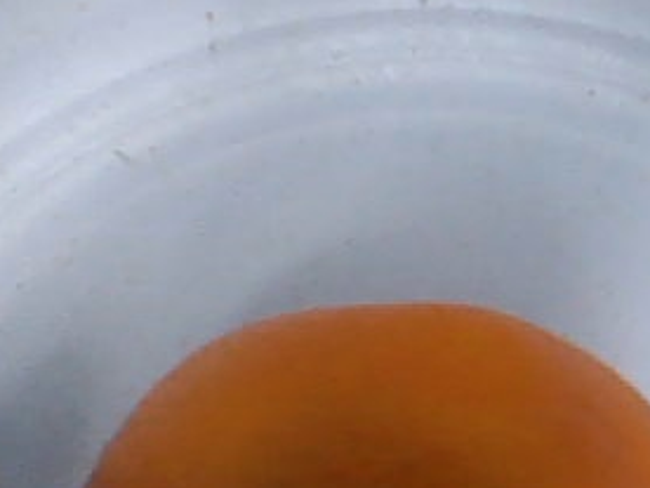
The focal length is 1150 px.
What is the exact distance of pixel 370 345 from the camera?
0.107m

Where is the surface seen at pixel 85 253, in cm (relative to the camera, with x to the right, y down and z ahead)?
(-3.4, 0.1, 17.2)

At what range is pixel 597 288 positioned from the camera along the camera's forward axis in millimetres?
163

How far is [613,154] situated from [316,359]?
0.078 m

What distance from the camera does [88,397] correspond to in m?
0.168

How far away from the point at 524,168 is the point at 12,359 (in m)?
0.078

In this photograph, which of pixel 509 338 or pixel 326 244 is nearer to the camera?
pixel 509 338

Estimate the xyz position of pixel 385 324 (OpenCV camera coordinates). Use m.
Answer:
(0.006, 0.008, 0.110)

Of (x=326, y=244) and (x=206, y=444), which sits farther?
(x=326, y=244)

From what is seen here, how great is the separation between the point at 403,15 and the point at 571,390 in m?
0.081

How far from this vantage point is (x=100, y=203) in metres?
0.171

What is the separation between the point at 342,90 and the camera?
0.565ft

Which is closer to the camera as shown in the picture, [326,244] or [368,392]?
[368,392]

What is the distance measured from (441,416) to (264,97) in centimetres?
8.3

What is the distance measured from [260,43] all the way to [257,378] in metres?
0.076

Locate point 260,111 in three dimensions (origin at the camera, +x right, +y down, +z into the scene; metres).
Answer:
(-0.009, -0.020, 0.172)

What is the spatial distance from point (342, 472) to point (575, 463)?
0.067ft

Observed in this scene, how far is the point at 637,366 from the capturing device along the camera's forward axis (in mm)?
158

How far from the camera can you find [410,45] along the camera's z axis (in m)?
0.171

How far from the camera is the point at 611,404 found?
10.7cm

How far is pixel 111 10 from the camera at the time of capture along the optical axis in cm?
16.6
